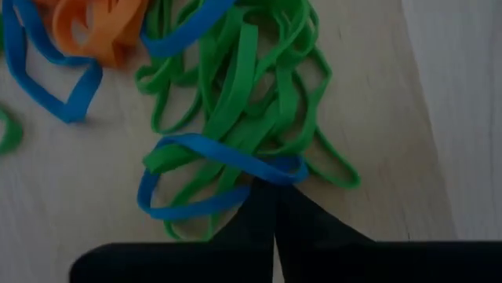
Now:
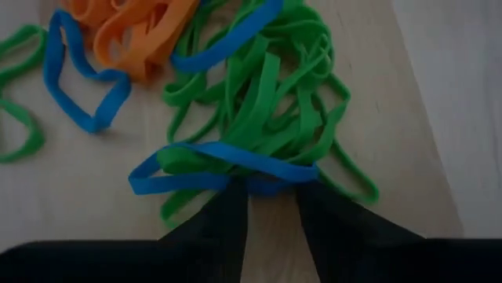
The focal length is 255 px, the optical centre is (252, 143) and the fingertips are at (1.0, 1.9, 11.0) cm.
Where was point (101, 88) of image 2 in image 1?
[71, 72]
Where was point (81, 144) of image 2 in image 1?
[62, 133]
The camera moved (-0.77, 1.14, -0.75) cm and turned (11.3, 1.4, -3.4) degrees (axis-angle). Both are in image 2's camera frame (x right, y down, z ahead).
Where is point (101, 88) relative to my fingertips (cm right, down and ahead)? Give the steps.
Match in image 1: (71, 72)
Lens distortion: small
Without the rotation = (71, 72) rotated by (-11.3, -1.4, 3.4) degrees = (72, 113)
Parallax in x = 72 − 101 = -29 px
Pixels from centre = 72 − 252 = -180 px
Depth = (focal length × move right − pixels from centre × move ahead) ÷ parallax = (255 × (-0.77) − (-180) × (-0.75)) ÷ (-29) = (-196.35 − 135) ÷ (-29) = -331.35 ÷ (-29) = 11.4 cm
Right of the camera = (x − centre x) × depth ÷ focal length = (101 − 252) × 11.4 ÷ 255 = -6.8 cm
Down from the camera = (y − centre y) × depth ÷ focal length = (88 − 143) × 11.4 ÷ 255 = -2.5 cm
From the fingertips = (right, down, depth) − fingertips = (-6.8, -2.5, 11.4) − (1.0, 1.9, 11.0) = (-7.8, -4.4, 0.4) cm
Is that point where the fingertips would close? no
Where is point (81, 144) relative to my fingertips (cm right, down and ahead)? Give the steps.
Match in image 1: (62, 133)
Lens distortion: small
Without the rotation = (62, 133) rotated by (-11.3, -1.4, 3.4) degrees = (50, 172)
Parallax in x = 50 − 81 = -31 px
Pixels from centre = 50 − 252 = -202 px
Depth = (focal length × move right − pixels from centre × move ahead) ÷ parallax = (255 × (-0.77) − (-202) × (-0.75)) ÷ (-31) = (-196.35 − 151.5) ÷ (-31) = -347.85 ÷ (-31) = 11.2 cm
Right of the camera = (x − centre x) × depth ÷ focal length = (81 − 252) × 11.2 ÷ 255 = -7.5 cm
Down from the camera = (y − centre y) × depth ÷ focal length = (144 − 143) × 11.2 ÷ 255 = 0.0 cm
From the fingertips = (right, down, depth) − fingertips = (-7.5, 0.0, 11.2) − (1.0, 1.9, 11.0) = (-8.5, -1.9, 0.2) cm
Is that point where the fingertips would close? no
